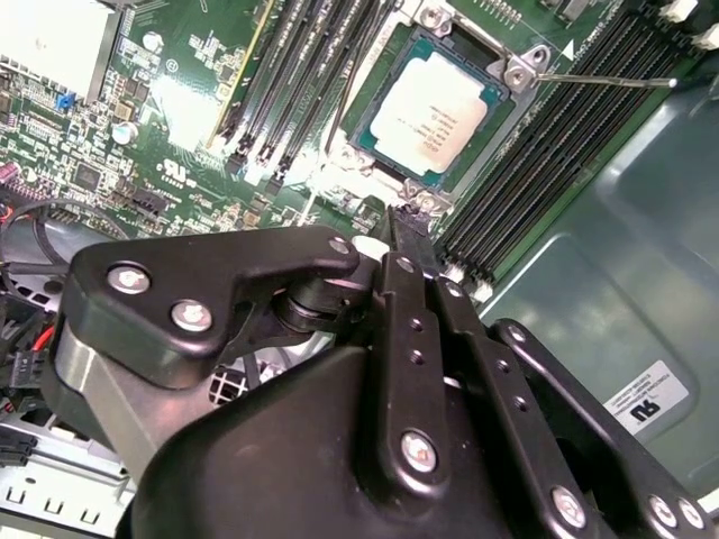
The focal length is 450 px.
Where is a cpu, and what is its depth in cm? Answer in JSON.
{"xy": [434, 108], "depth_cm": 19.9}
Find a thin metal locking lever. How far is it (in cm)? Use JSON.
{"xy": [607, 79], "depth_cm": 15.4}
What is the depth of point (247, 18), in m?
0.188
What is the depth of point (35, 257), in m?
0.241
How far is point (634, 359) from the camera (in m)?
0.163
